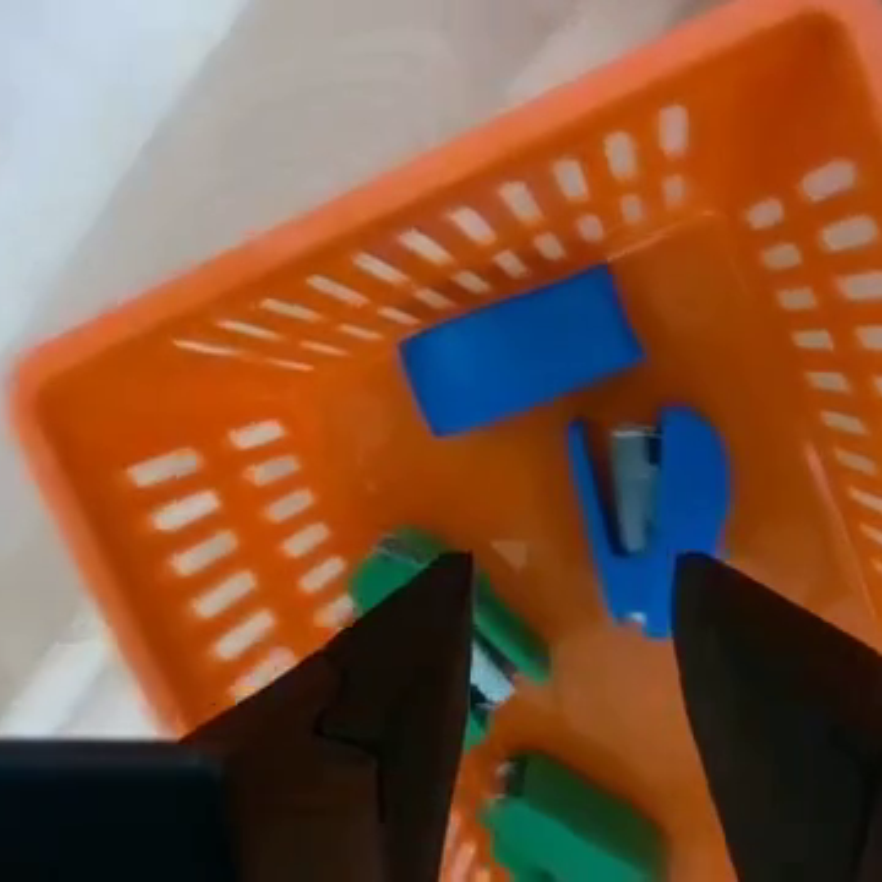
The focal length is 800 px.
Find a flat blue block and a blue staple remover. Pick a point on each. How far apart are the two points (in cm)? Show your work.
Flat blue block: at (513, 349), depth ≈ 12.4 cm
Blue staple remover: at (650, 498), depth ≈ 13.3 cm
Offset in the image plane ≈ 3.3 cm
Depth offset = 13.3 − 12.4 = 0.9 cm
Distance = √(offset in the image plane² + depth offset²) = √(3.3² + 0.9²) = 3.4 cm
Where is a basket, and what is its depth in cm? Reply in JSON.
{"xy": [858, 368], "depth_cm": 11.2}
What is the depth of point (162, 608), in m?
0.11
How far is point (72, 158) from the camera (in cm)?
15.6
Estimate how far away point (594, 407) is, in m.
0.15
